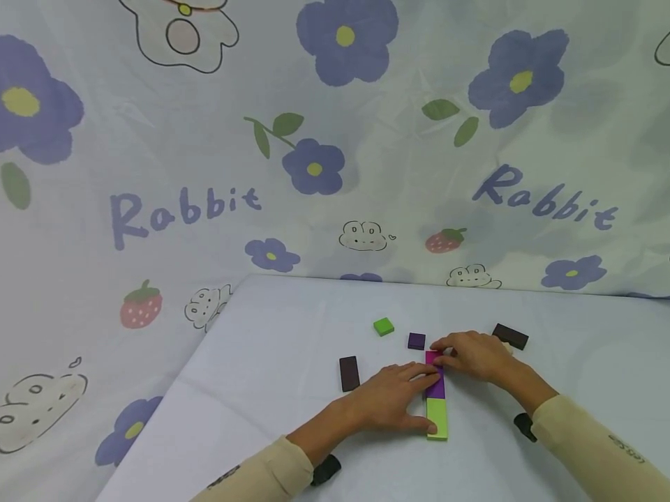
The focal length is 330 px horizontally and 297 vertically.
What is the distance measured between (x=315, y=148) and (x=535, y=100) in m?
0.31

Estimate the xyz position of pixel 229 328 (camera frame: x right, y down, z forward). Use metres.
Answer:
(-0.205, 0.171, 0.692)

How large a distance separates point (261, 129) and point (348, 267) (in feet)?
1.14

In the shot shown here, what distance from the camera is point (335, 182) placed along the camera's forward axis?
545 millimetres

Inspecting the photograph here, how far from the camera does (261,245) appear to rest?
72.4 cm

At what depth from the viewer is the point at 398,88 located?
40.8 cm

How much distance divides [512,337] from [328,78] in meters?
0.56

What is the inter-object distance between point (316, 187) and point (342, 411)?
0.38 metres

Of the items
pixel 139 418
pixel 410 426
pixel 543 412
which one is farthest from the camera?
pixel 139 418

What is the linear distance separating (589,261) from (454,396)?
38.7 cm

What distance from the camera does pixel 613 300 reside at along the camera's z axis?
0.62 meters

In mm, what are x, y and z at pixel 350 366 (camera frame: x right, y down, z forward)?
(28, 223, 566)

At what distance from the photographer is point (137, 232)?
0.51 metres

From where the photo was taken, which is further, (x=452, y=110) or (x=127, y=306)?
(x=127, y=306)

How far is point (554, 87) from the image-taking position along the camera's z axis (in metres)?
0.37

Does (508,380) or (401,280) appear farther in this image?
(401,280)

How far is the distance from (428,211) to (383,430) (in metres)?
0.38

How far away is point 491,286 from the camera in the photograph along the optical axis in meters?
0.68

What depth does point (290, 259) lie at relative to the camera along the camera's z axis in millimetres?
738

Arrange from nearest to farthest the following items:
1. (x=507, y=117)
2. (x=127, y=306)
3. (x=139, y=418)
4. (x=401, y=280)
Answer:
(x=507, y=117), (x=127, y=306), (x=139, y=418), (x=401, y=280)

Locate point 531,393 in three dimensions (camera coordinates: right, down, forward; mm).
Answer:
(248, 202, 379)

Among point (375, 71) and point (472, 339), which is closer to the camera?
point (375, 71)

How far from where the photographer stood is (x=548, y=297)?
0.64 m
